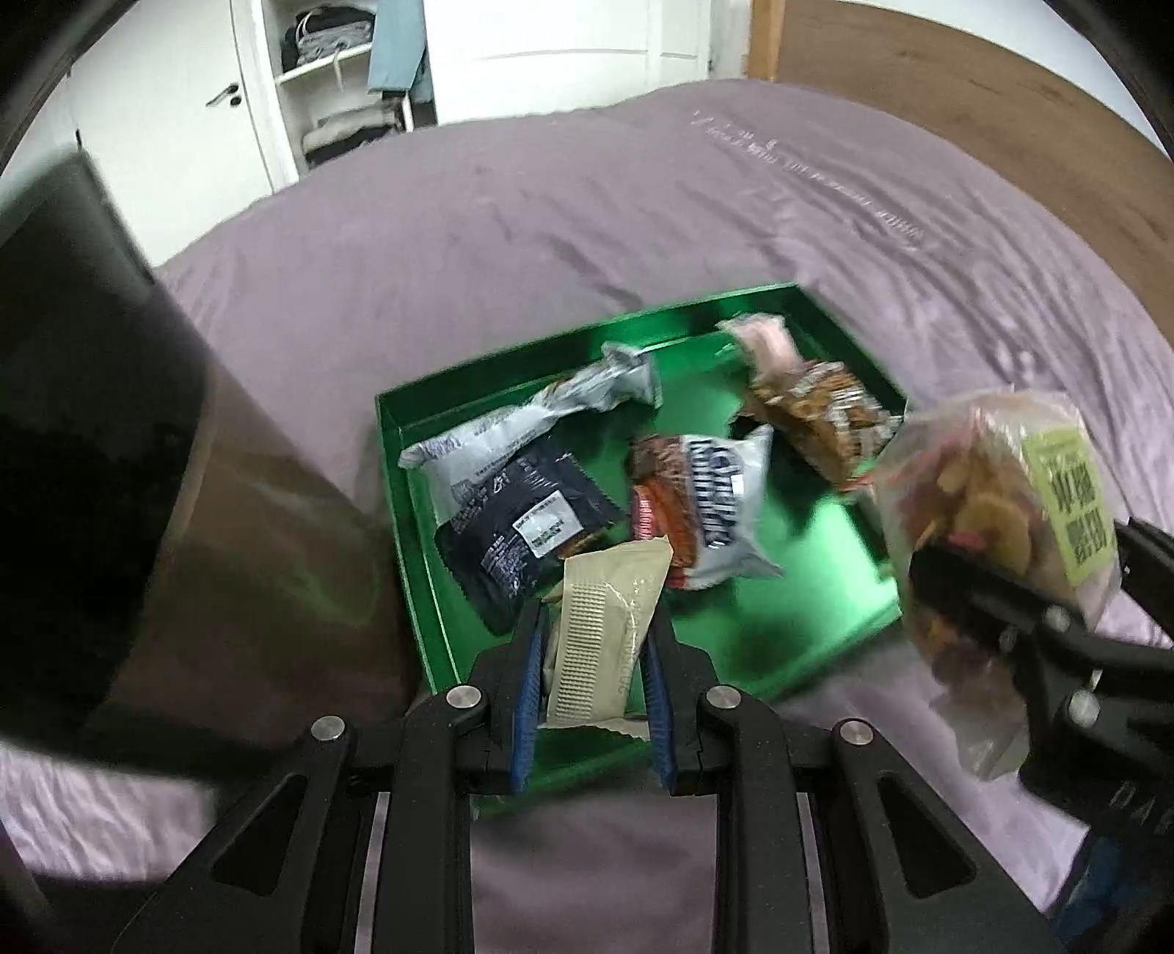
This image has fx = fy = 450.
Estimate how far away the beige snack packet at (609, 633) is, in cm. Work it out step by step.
Physical size ≈ 2.1 cm
Edges: (554, 626), (645, 638)
Apparent size = sqrt((645 - 554)^2 + (638 - 626)^2) = 92 px
Distance from the camera = focal length * physical size / apparent size = 450 * 2.1 / 92 = 10.3 cm
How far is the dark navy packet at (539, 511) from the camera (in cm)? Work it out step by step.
Physical size ≈ 7.5 cm
Edges: (462, 590), (582, 469)
Apparent size = sqrt((582 - 462)^2 + (590 - 469)^2) = 170 px
Distance from the camera = focal length * physical size / apparent size = 450 * 7.5 / 170 = 19.9 cm
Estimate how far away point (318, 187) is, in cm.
54.7
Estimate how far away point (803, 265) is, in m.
0.307
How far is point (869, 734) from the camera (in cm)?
6.0
